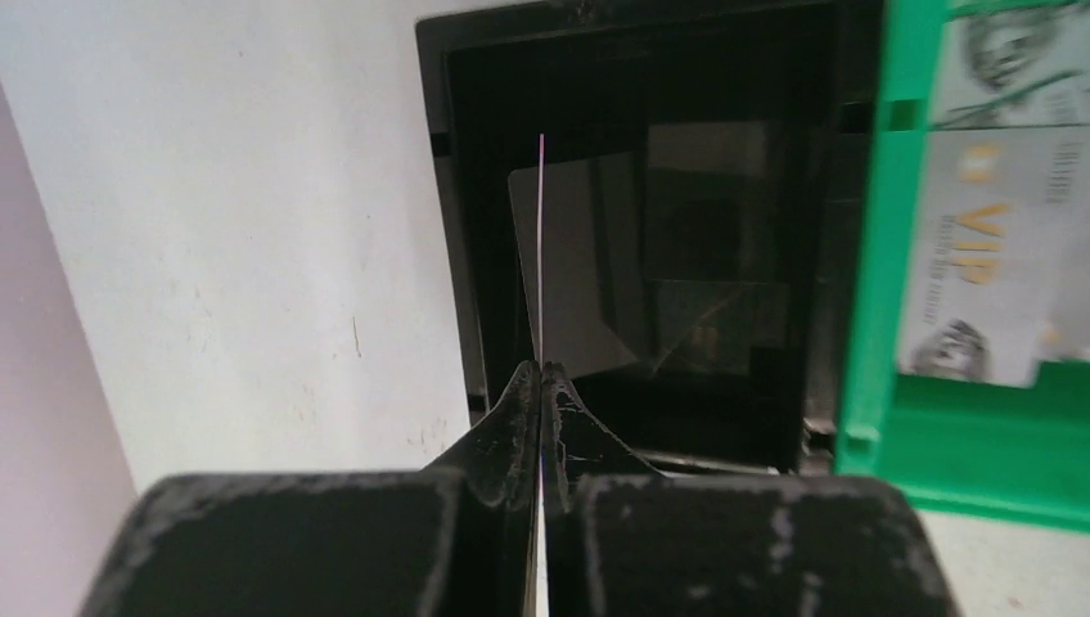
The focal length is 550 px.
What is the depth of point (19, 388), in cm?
41.3
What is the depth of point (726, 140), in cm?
19.9
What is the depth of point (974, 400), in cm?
20.0
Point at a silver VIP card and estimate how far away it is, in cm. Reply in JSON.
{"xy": [1004, 176], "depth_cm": 17.4}
